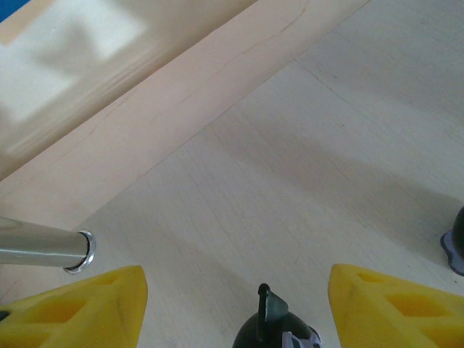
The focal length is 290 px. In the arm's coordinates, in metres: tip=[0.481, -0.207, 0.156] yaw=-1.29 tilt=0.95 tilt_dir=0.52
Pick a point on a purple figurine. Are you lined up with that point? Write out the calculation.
Purple figurine: at (275, 330)
Spot straight below the gripper: (278, 293)
Error right in the picture ≈ 0.007 m
Error up in the picture ≈ -0.016 m
Picture right, in the arm's axes = (cos(yaw), sin(yaw)) = (cos(-1.29), sin(-1.29)) = (0.277, -0.961)
Picture up, in the arm's axes = (-sin(yaw), cos(yaw)) = (0.961, 0.277)
Move = error right × picture right + error up × picture up = 0.007 × (0.277, -0.961) + (-0.016) × (0.961, 0.277) = (-0.013, -0.011) m
Target = tip + move = (0.481, -0.207) + (-0.013, -0.011) = (0.468, -0.218) m
Distance to move = √((-0.013)² + (-0.011)²) = 0.017 m
Lined up (within 0.02 m)? 0.017 < 0.02, so yes
